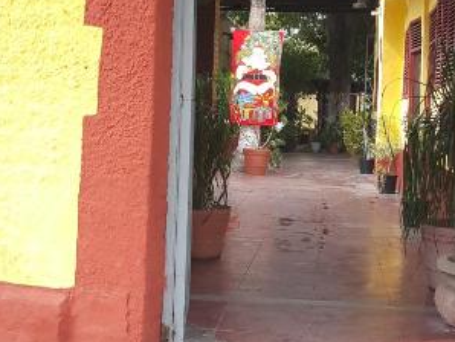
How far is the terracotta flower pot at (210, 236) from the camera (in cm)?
558.6
